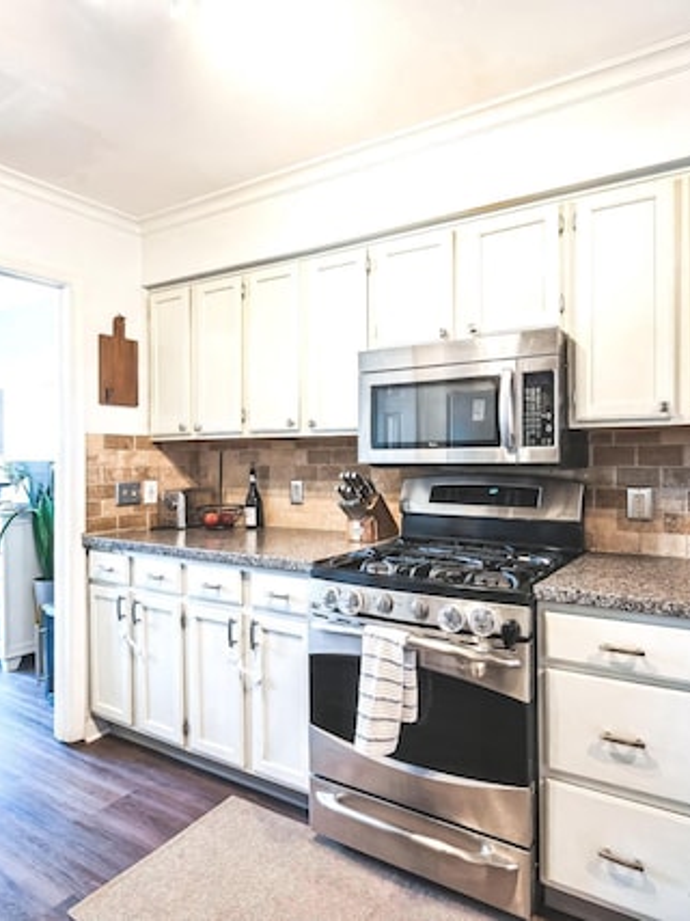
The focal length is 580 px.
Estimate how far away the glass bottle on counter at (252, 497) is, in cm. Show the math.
Edge pixels: (251, 466), (254, 529)
Physical size ≈ 33.0 cm
Apparent size = √((254 - 251)² + (529 - 466)²) = 63 px
Distance = focal length · physical size / apparent size = 580 · 33.0 / 63 = 303.8 cm
